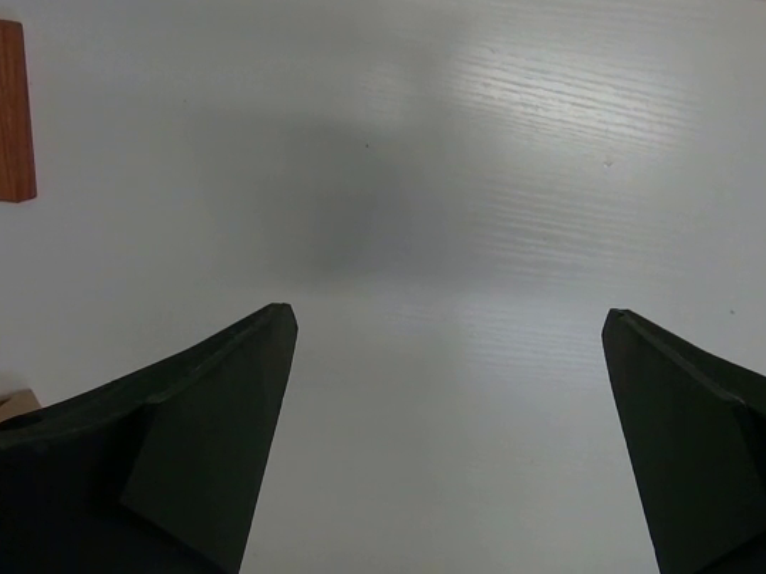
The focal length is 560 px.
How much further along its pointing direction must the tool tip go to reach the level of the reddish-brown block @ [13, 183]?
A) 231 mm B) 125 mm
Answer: B)
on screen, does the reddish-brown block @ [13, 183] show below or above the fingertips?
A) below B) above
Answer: B)
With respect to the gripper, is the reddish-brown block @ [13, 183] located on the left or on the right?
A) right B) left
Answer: B)
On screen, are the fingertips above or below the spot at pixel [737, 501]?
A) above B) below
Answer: A)
